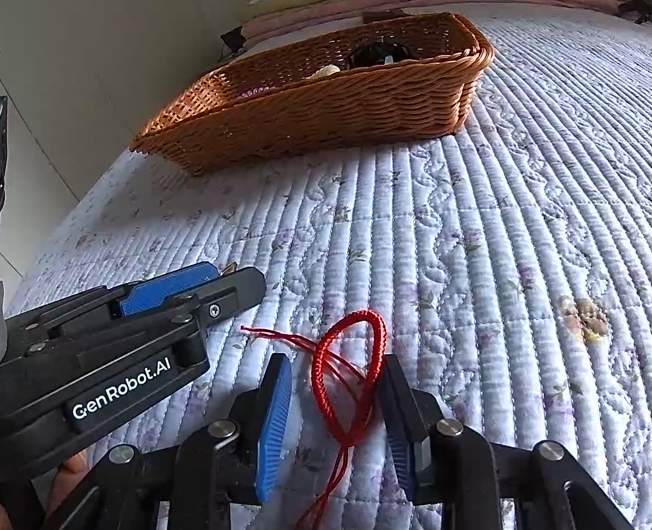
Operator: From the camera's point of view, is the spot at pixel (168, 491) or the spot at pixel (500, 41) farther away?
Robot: the spot at pixel (500, 41)
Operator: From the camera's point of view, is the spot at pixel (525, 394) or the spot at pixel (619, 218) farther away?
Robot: the spot at pixel (619, 218)
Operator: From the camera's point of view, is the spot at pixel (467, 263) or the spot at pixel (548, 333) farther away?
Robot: the spot at pixel (467, 263)
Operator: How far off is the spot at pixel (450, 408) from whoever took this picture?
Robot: roughly 104 millimeters
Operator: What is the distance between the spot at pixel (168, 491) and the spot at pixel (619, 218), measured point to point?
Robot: roughly 212 millimeters
